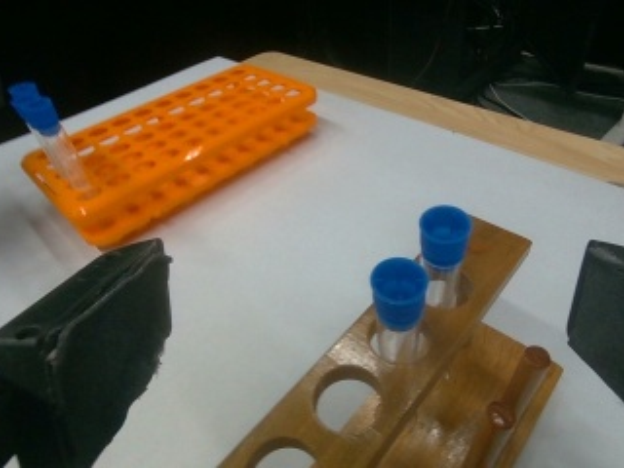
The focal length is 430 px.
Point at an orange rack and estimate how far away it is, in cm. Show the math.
Pixel: (174, 147)
Opposite edges: (56, 206), (314, 95)
Apparent size = √((314 − 56)² + (206 − 95)²) = 281 px
Real size ≈ 23.4 cm
Distance = focal length × real size ÷ apparent size = 430 × 23.4 ÷ 281 = 35.8 cm
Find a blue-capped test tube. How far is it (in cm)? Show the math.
Pixel: (398, 275)
Opposite edges: (375, 310), (424, 310)
Apparent size = 424 − 375 = 49 px
Real size ≈ 1.4 cm
Distance = focal length × real size ÷ apparent size = 430 × 1.4 ÷ 49 = 12.3 cm
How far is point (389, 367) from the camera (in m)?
0.144
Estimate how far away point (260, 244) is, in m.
0.321
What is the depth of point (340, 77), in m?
0.585
